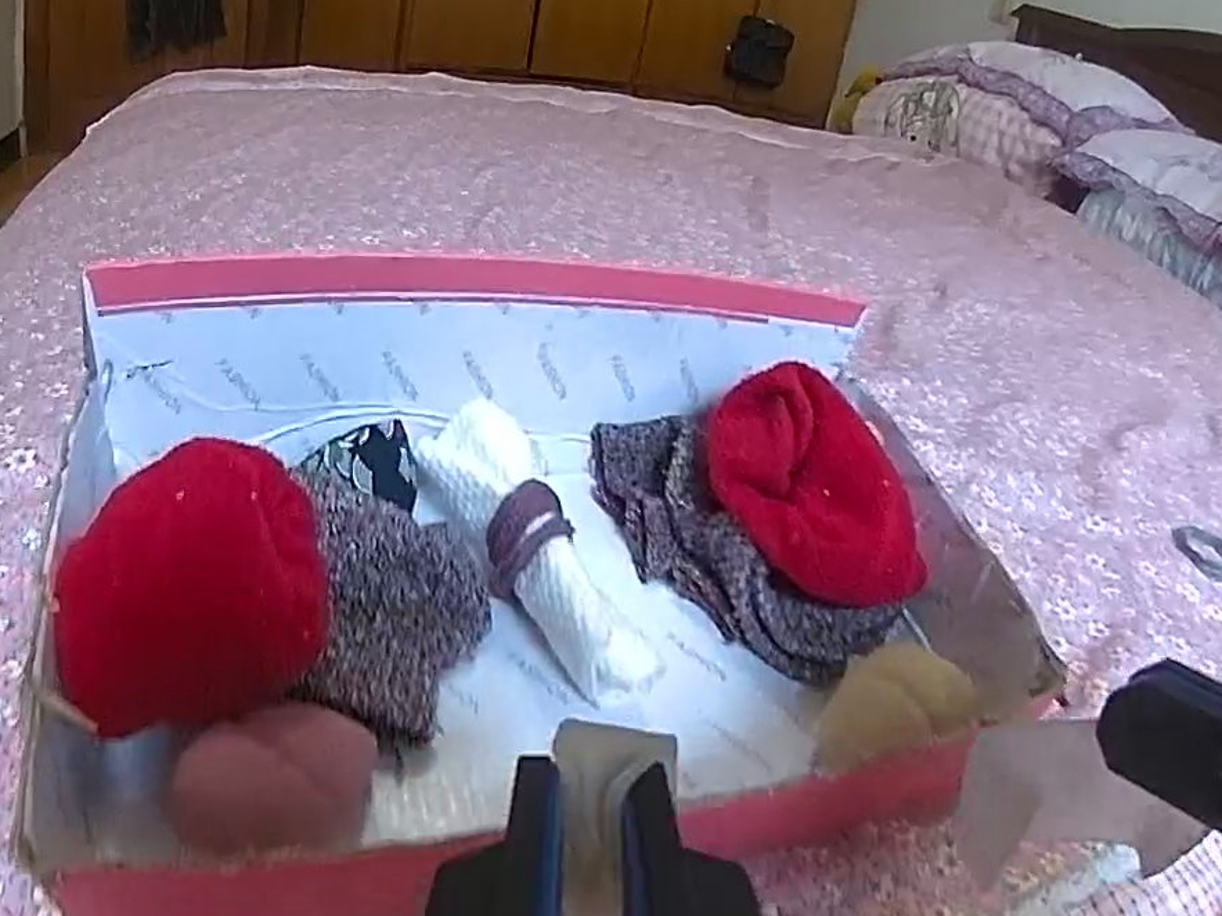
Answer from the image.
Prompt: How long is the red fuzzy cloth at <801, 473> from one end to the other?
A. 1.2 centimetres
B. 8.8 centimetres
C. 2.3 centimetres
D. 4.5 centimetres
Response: B.

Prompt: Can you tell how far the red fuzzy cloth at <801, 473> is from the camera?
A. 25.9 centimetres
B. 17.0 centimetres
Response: A.

